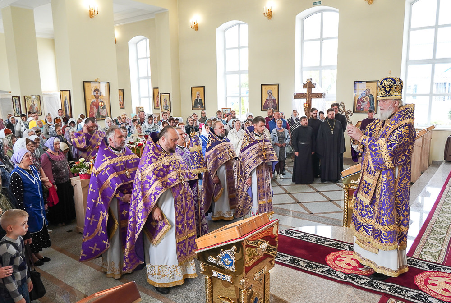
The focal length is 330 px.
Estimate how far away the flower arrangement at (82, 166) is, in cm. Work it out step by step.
Edges: (72, 165), (93, 165)
True span ~ 33.7 cm
Apparent span = 93 - 72 = 21 px
Distance from the camera = focal length * true span / apparent span = 330 * 33.7 / 21 = 529.6 cm
